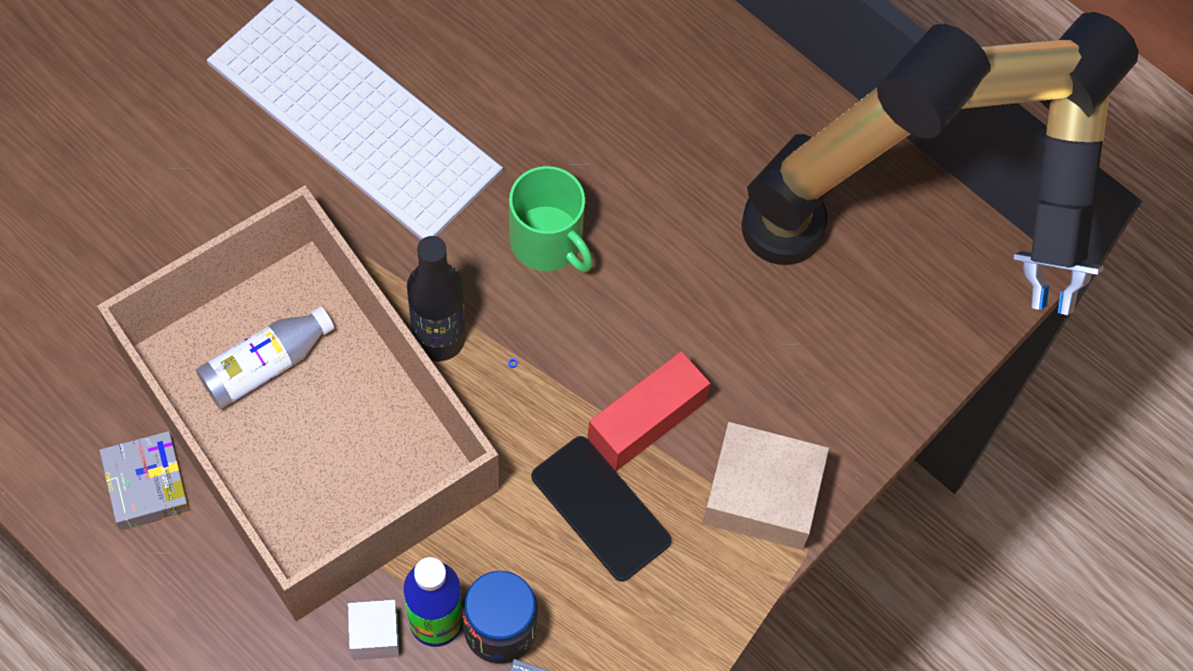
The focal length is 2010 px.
Guess how far the bottle at (262, 356) is from the lens. Use m.
2.21
Is the point at (1075, 220) more than 4 meters from where the picture was taken?
No.
what depth is the box at (144, 481) at
Use m.
2.17
If I'm looking through this camera, how far away is the cube at (373, 630)? Use m.
2.10
